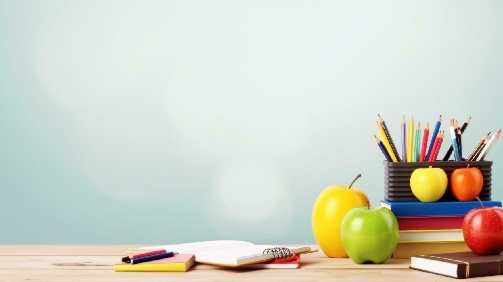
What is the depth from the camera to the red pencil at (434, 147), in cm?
186.0
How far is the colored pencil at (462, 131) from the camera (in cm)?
187.8
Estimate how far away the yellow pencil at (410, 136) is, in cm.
186.2
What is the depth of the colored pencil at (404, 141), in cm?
186.0
